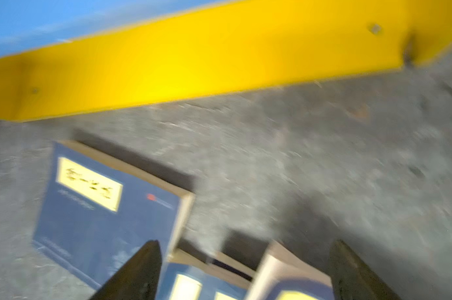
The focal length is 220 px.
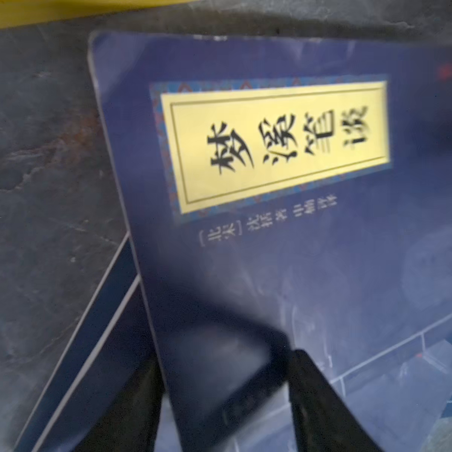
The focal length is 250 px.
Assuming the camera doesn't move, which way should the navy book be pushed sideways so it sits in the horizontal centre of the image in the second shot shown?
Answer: left
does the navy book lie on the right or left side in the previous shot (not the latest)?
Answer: left
